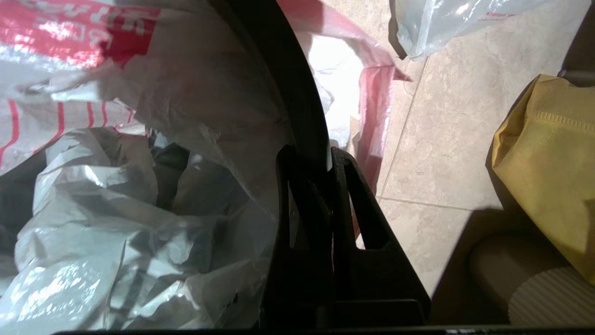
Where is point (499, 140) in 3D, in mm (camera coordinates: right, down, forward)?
(302, -43, 447)

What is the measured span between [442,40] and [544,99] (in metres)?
0.188

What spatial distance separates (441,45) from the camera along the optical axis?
331mm

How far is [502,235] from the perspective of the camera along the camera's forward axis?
0.513m

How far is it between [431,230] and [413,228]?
3.7 cm

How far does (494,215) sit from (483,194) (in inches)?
2.05

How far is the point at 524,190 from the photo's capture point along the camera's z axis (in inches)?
16.73

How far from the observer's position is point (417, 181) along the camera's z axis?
18.02 inches

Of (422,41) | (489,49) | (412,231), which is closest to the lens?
(422,41)

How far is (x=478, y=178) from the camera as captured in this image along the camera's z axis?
47.6 centimetres

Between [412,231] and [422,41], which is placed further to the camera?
[412,231]

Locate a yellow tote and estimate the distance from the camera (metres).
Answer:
(549, 153), 0.388 metres

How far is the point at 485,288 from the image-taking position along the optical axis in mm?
500

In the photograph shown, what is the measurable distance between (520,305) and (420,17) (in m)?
0.424

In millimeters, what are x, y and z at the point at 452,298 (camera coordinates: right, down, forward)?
(294, 246, 568)

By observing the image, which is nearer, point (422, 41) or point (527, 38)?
point (422, 41)

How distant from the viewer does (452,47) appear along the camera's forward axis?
390mm

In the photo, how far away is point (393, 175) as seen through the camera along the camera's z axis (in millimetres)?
447
